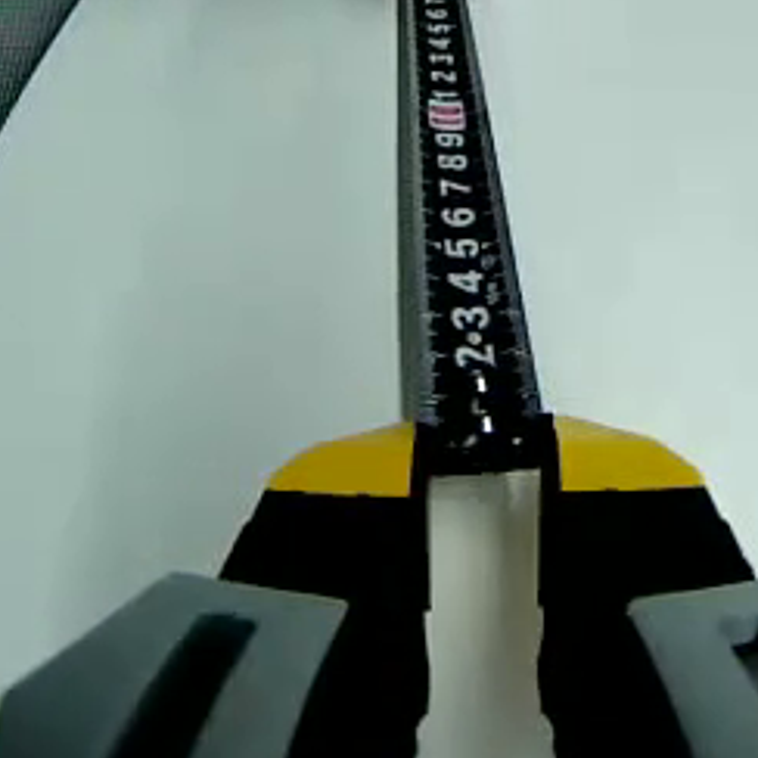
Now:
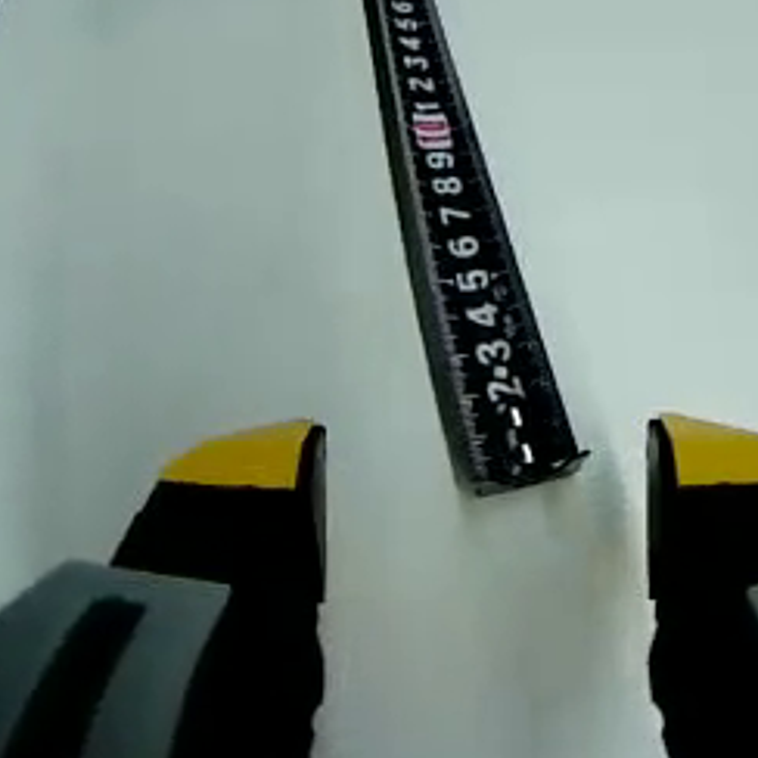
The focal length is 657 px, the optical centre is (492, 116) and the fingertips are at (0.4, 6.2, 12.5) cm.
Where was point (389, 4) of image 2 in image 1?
[426, 69]
